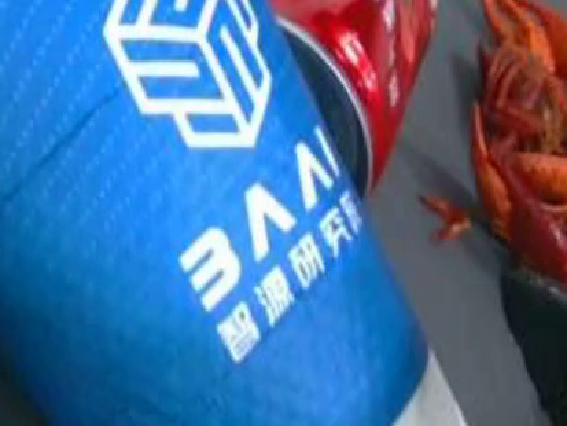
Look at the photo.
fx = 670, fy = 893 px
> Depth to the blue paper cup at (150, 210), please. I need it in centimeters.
9.7
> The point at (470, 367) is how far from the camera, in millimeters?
212
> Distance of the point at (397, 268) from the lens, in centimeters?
21.8
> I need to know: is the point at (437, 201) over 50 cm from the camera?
Nope
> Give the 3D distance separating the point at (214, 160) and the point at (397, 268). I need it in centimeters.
12.6
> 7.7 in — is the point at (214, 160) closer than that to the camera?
Yep
